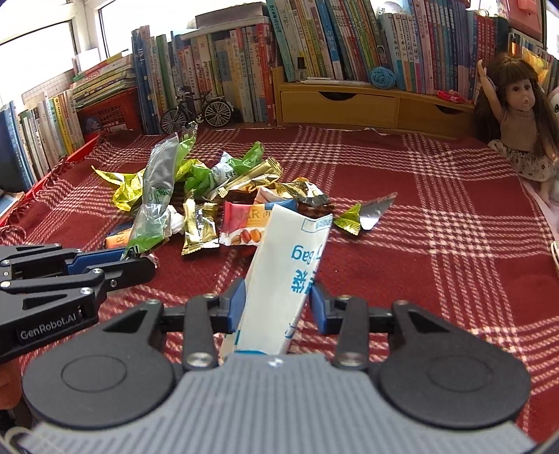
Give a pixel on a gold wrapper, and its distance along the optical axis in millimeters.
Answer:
(198, 227), 269 millimeters

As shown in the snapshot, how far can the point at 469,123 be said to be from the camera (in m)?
0.412

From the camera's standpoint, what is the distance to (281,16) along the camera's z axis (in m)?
0.437

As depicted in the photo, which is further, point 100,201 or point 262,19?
point 262,19

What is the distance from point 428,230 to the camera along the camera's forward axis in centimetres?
25.6

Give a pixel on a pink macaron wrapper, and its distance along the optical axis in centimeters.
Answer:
(244, 223), 24.7 centimeters

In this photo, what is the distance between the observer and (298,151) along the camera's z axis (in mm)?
421

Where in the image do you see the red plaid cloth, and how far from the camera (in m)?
(419, 227), 0.261 m

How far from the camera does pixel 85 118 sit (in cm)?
57.9

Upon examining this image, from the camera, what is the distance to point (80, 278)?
0.376ft

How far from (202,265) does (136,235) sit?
0.088m

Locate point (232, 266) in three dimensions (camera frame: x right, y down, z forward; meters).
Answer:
(-0.042, 0.042, 0.247)

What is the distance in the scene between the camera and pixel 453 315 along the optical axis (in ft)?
0.578

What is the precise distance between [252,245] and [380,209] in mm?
147

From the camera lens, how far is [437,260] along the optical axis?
8.90 inches

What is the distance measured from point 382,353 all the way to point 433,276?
0.315ft

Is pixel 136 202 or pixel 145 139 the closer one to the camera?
pixel 136 202

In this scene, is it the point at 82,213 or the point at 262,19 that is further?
the point at 262,19

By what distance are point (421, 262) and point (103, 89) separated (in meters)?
0.781

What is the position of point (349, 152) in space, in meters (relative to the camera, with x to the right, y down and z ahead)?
(0.119, -0.115, 0.405)
